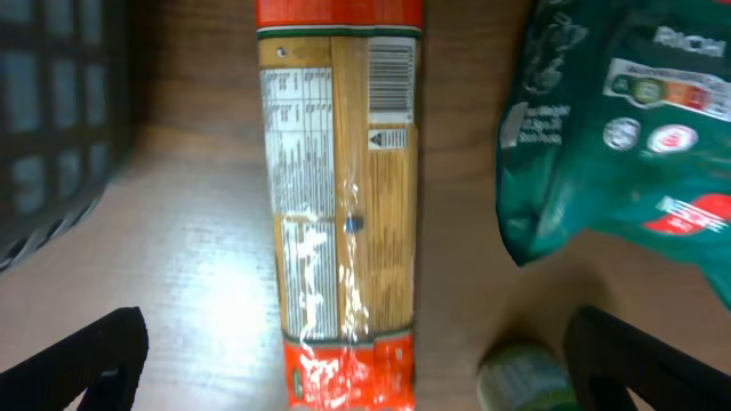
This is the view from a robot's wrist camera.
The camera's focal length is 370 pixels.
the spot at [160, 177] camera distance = 23.1 cm
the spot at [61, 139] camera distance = 15.0 cm
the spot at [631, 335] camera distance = 7.5 cm
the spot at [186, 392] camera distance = 27.1 cm
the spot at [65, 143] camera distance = 15.3 cm
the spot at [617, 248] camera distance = 25.5 cm
